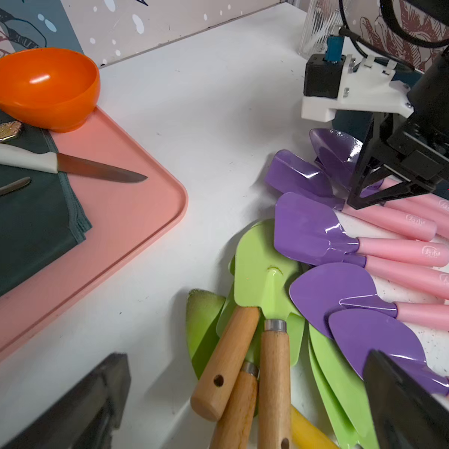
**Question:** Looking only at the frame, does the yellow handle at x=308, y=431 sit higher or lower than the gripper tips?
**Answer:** Lower

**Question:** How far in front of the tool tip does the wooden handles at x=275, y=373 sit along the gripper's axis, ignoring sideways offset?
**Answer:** 2.1 in

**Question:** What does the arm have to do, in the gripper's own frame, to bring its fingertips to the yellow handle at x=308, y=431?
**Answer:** 1.7 in right, 4.5 in down and 1.2 in forward

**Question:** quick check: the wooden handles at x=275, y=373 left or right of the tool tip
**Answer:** Right

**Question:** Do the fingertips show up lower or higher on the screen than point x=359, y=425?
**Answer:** Higher

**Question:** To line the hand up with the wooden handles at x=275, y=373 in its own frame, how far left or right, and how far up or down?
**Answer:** 0.8 in right and 3.4 in down

